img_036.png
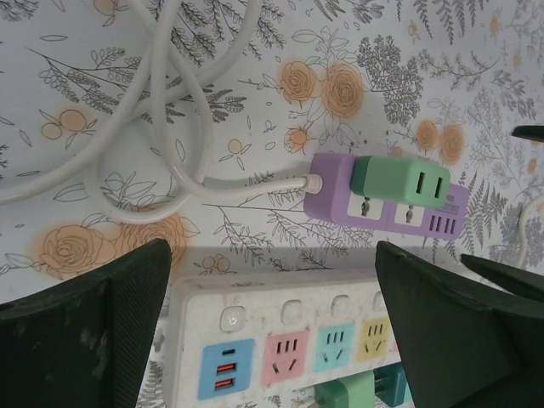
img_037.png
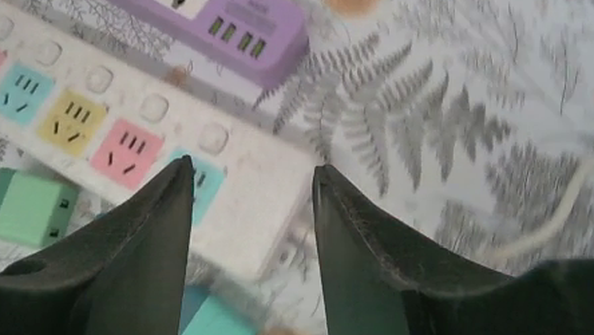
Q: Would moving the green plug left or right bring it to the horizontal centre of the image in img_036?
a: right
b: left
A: b
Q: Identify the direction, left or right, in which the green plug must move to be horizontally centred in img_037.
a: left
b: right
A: b
